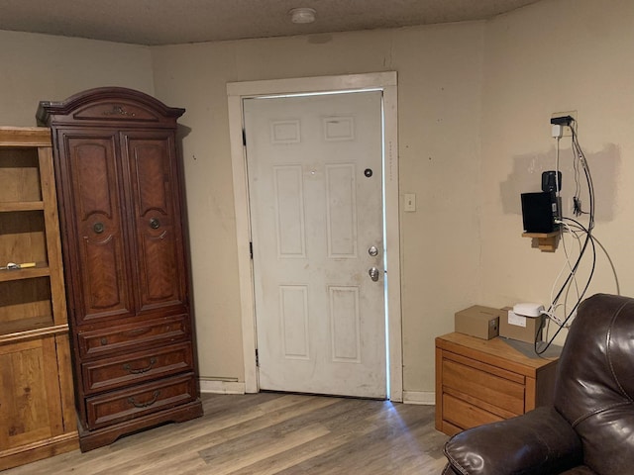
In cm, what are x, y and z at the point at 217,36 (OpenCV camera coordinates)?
(-61, -124, 293)

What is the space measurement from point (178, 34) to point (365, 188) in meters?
1.46

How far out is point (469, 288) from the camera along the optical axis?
117 inches

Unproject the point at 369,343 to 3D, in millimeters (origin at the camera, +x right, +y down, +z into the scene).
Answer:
(339, 695, 3105)

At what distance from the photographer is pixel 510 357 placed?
2.38 m

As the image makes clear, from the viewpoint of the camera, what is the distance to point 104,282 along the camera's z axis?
265 centimetres

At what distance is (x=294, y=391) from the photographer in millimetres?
3268

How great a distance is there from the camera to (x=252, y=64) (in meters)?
3.02

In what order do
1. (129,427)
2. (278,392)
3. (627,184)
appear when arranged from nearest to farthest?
(627,184) → (129,427) → (278,392)

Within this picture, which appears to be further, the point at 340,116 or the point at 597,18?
the point at 340,116

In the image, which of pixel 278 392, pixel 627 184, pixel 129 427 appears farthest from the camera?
pixel 278 392

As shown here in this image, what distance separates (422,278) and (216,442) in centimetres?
156

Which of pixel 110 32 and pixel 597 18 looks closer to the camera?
pixel 597 18

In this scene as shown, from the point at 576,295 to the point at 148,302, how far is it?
235 centimetres

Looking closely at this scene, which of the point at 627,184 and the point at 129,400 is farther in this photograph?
the point at 129,400

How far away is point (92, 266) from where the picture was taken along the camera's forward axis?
8.57 feet

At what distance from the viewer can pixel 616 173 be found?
7.32 ft

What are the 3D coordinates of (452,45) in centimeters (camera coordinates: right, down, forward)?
(80, -114, 280)

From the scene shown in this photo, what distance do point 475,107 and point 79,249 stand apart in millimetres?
2397

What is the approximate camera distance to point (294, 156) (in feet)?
10.0

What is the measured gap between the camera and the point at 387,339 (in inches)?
121

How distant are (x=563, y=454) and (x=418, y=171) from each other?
1.75 metres

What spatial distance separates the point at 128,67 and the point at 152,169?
0.81 m
